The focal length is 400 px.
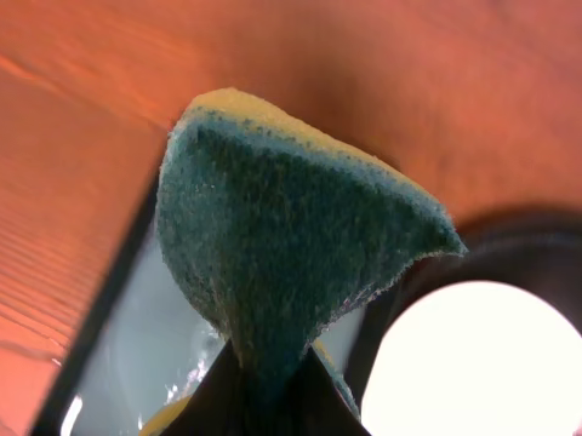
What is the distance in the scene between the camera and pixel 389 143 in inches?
13.30

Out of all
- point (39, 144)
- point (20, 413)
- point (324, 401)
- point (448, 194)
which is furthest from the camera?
point (448, 194)

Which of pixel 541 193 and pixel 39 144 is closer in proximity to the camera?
pixel 39 144

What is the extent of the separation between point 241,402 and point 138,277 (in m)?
0.237

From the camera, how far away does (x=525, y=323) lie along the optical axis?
315 mm

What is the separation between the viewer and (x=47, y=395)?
0.856 feet

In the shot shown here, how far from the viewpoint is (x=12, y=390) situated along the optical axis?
261 mm

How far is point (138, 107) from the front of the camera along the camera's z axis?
31.2 cm

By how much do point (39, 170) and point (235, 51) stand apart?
0.610 ft

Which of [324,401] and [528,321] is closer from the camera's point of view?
[324,401]

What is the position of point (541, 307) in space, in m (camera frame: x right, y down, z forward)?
(0.191, 0.068, 0.310)

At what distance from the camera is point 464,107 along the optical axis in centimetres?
35.5

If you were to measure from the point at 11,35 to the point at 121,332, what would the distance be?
0.849 feet

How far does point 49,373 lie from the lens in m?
0.267

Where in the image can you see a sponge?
(289, 230)

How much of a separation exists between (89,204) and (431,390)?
0.964ft

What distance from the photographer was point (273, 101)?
330mm

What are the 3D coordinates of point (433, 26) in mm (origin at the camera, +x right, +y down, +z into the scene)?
(130, -176, 366)
